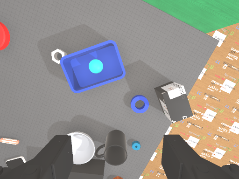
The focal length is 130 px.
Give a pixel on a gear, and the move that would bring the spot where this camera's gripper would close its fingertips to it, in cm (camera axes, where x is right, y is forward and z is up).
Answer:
[136, 145], offset (6.0, 38.1, -15.6)

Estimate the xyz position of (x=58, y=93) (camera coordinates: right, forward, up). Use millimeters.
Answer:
(-206, 451, -12)

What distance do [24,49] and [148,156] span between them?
55.5 centimetres

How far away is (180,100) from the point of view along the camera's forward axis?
1.203 feet

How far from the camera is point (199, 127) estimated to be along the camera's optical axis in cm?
147.1

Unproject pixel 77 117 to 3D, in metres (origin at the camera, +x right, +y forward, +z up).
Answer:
(-0.145, 0.469, -0.098)

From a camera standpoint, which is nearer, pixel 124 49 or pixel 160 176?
pixel 124 49

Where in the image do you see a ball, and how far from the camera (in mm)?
(95, 66), 388 mm

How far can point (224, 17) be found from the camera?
1.302 ft

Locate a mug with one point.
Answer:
[114,152]

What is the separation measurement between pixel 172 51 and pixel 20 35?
0.474 m

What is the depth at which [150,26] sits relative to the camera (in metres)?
0.409

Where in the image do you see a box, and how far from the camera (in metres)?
[173,102], 0.368 metres

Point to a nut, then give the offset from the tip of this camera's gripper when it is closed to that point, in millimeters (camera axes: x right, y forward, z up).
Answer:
(55,54), offset (-196, 323, 149)

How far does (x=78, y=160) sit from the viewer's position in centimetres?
47.2

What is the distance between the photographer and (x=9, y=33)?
414 mm

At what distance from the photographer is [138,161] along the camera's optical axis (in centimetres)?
50.3

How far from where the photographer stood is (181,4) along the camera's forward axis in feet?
1.405

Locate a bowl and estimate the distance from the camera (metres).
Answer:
(82,147), 0.487 metres

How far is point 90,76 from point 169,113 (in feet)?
0.865

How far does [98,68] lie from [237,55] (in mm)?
1550

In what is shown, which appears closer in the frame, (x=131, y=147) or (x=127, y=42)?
(x=127, y=42)

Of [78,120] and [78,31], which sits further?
[78,120]
